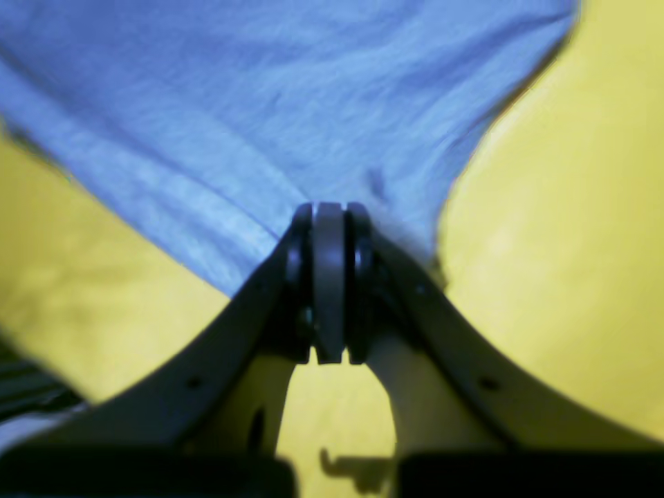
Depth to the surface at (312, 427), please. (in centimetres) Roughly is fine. Estimated at 27cm.
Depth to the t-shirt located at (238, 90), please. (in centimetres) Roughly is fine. 30cm from the camera.
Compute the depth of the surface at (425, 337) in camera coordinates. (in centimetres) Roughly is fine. Roughly 7cm.
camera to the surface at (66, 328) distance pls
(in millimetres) 309mm or so.
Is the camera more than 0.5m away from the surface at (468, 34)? No
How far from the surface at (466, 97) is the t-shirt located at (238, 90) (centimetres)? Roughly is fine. It's about 18cm.
